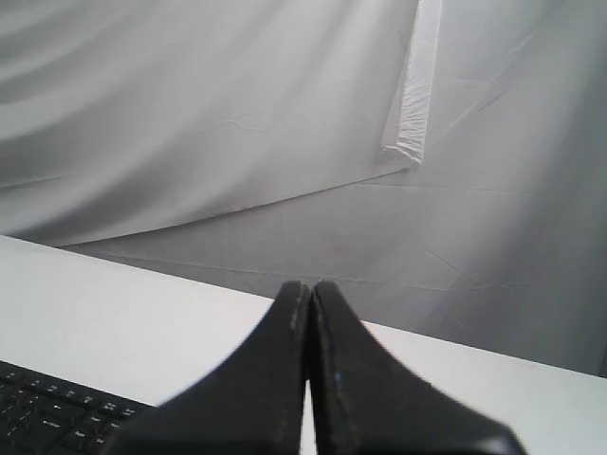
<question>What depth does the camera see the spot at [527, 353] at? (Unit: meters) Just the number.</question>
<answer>1.061</answer>
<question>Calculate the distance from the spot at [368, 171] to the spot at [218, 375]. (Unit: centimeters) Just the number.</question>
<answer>102.2</answer>
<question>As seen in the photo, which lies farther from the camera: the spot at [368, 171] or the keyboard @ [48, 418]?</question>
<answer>spot at [368, 171]</answer>
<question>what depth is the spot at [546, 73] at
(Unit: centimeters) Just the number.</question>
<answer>95.2</answer>
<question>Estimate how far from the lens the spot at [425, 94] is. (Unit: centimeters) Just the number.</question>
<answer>100.2</answer>
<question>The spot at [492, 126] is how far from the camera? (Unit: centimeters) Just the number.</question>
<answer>99.3</answer>
